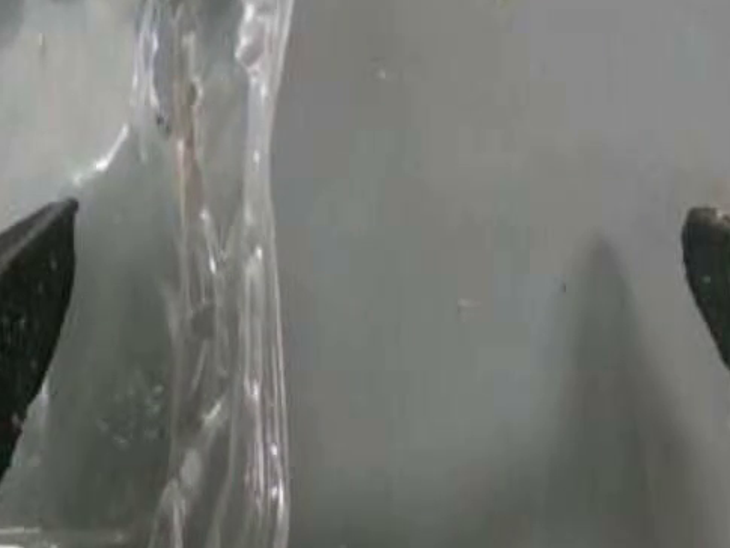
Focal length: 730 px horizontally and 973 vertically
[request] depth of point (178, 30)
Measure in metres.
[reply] roughly 0.147 m
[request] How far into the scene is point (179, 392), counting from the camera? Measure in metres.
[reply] roughly 0.120 m
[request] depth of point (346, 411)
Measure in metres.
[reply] roughly 0.122 m
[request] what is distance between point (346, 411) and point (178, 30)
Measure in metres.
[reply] roughly 0.070 m
